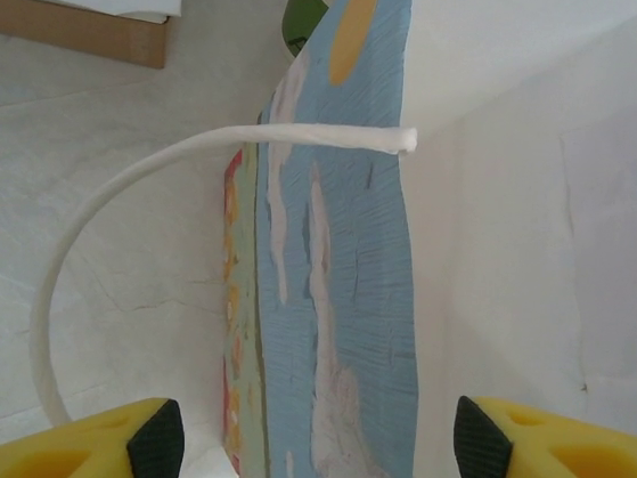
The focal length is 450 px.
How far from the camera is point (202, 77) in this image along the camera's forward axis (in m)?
0.352

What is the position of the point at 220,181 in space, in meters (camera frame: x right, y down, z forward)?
(-0.076, -0.044, 0.347)

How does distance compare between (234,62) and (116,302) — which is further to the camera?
(234,62)

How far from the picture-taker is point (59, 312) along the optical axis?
0.295m

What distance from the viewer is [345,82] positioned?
0.123m

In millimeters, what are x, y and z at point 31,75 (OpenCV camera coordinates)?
(-199, -113, 308)

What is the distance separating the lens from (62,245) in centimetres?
30.0

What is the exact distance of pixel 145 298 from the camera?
316mm

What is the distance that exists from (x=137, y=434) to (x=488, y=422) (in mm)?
59

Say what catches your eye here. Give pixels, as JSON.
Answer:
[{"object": "paper bag", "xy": [344, 262]}]

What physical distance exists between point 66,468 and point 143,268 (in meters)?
0.265

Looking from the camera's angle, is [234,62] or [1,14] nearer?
[1,14]

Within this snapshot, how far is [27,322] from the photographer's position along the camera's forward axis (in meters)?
0.288

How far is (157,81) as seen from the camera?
1.114 ft

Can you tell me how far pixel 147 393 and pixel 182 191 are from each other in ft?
0.483

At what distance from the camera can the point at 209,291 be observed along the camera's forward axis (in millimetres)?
333

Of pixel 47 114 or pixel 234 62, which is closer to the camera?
pixel 47 114

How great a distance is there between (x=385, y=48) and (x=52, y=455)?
101 mm
